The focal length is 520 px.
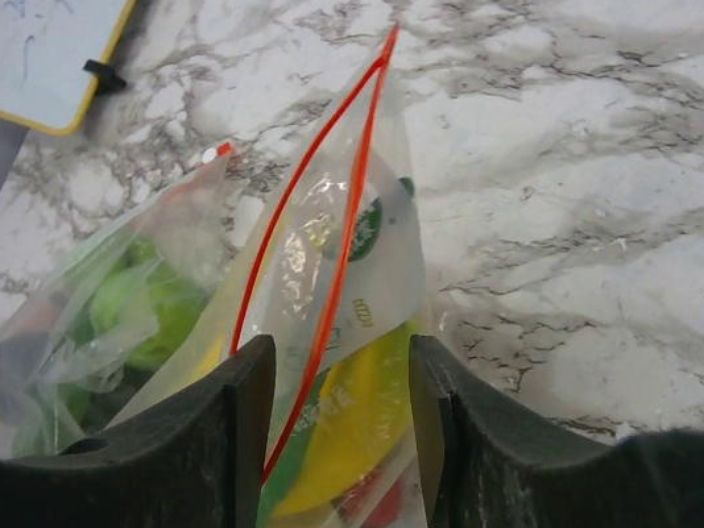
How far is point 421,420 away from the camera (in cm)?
12.2

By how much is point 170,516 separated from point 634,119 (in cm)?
29.0

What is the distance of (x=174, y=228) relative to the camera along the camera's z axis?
0.407 m

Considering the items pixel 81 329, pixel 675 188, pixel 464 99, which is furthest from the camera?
pixel 464 99

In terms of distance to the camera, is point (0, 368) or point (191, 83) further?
point (191, 83)

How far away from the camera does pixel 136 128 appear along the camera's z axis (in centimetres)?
52.9

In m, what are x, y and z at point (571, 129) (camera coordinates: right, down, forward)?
(0.122, -0.075, 0.287)

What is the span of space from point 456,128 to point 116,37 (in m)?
0.423

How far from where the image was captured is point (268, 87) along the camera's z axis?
0.439 m

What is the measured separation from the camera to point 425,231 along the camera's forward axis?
1.038ft

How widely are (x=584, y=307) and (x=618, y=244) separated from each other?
0.036 m

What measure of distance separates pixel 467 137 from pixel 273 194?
15.3 centimetres

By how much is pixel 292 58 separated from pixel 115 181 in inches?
8.71

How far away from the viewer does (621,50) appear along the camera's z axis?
0.286 m

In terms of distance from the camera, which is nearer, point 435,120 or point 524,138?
point 524,138

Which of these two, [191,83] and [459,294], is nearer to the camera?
[459,294]

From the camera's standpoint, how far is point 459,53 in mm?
345

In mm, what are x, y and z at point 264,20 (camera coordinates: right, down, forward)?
(-79, -219, 472)

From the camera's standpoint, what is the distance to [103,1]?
56.3cm

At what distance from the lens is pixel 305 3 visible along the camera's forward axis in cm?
44.9

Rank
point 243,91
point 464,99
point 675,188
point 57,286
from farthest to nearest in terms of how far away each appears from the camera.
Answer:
point 243,91 → point 57,286 → point 464,99 → point 675,188

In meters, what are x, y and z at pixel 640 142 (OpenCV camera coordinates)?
(0.149, -0.063, 0.265)

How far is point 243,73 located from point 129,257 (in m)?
0.217
